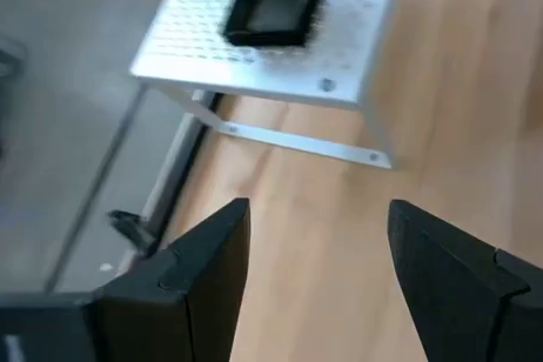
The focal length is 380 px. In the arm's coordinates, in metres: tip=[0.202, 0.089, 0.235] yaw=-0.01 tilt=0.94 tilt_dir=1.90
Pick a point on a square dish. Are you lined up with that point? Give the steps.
Square dish: pixel (274, 0)
Where the gripper would land, going straight down: (428, 312)
Offset right in the picture ~ -0.051 m
Offset up in the picture ~ 0.189 m
Picture right, in the arm's axes = (cos(yaw), sin(yaw)) = (cos(-0.01), sin(-0.01)) = (1.000, -0.010)
Picture up, in the arm's axes = (-sin(yaw), cos(yaw)) = (0.010, 1.000)
Move = offset right * picture right + offset up * picture up = -0.051 * (1.000, -0.010) + 0.189 * (0.010, 1.000) = (-0.049, 0.190) m
New position = tip + move = (0.202, 0.089) + (-0.049, 0.190) = (0.153, 0.279) m
Length of the move = sqrt((-0.049)**2 + 0.190**2) = 0.196 m
Lined up (within 0.02 m)? 0.196 >= 0.02, so no
